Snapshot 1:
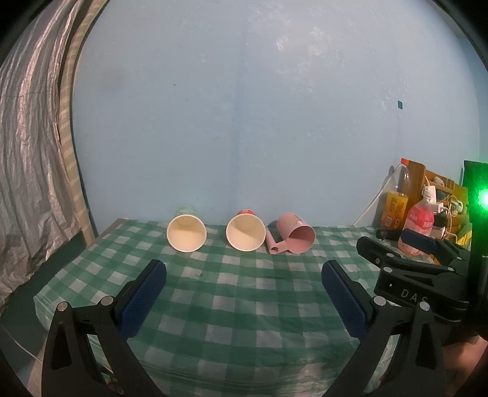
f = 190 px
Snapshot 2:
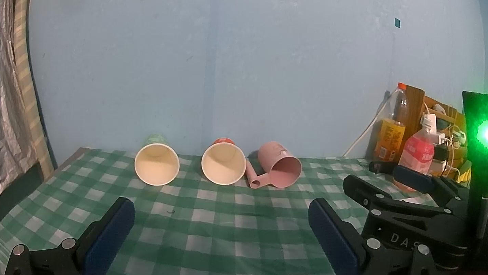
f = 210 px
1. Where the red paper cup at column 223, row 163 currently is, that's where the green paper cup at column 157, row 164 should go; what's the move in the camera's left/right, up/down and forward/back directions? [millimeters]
right by 139 millimetres; up by 1 millimetre; forward by 16 millimetres
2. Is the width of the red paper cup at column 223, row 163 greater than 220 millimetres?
no
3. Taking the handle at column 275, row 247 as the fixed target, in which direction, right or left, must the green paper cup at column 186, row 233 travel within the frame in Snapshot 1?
right
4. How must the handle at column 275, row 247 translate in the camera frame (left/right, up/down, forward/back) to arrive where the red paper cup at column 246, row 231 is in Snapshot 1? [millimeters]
left by 66 millimetres; up by 34 millimetres; forward by 24 millimetres
